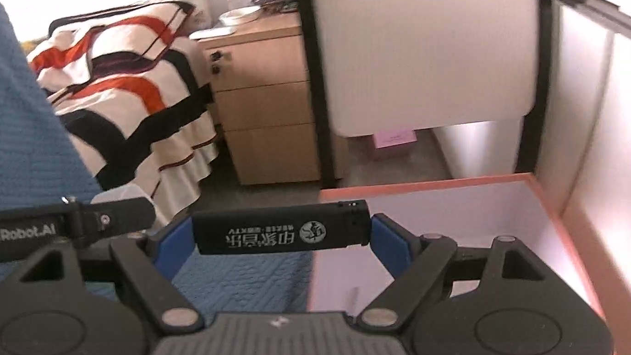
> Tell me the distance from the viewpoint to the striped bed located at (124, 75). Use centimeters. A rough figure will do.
86 centimeters.
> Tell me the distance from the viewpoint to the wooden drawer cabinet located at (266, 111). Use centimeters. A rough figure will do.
107 centimeters.
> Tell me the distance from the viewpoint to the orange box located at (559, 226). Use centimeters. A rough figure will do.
29 centimeters.
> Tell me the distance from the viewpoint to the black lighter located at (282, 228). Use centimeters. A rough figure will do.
12 centimeters.
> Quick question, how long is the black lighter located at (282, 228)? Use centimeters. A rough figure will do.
7 centimeters.
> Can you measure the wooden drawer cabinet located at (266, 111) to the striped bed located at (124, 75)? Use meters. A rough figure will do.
0.45 meters.
